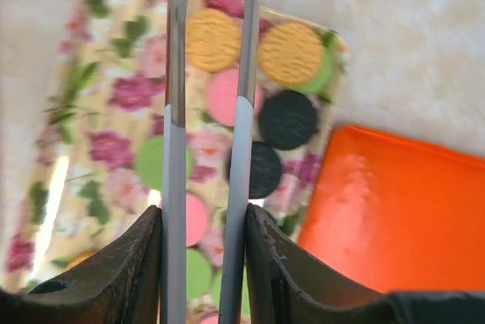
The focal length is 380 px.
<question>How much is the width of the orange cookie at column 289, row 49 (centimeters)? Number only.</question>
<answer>4.8</answer>
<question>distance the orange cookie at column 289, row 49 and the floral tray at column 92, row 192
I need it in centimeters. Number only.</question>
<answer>19.1</answer>
